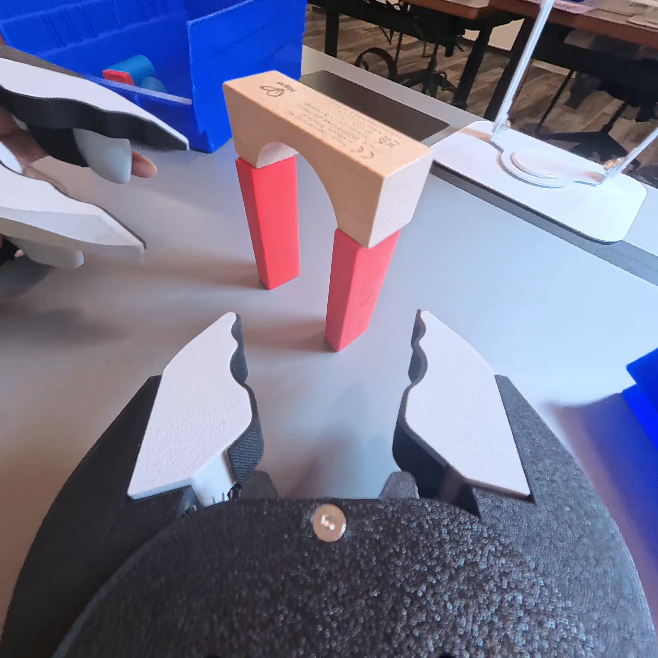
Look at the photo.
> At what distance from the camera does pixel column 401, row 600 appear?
4.1 centimeters.
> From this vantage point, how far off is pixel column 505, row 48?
332.1 centimeters.
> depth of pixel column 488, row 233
26.7 centimeters.
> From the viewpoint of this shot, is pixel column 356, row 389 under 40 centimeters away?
Yes.
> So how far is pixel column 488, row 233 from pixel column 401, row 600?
29.9 centimeters.
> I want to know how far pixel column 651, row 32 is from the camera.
84.0 centimeters.
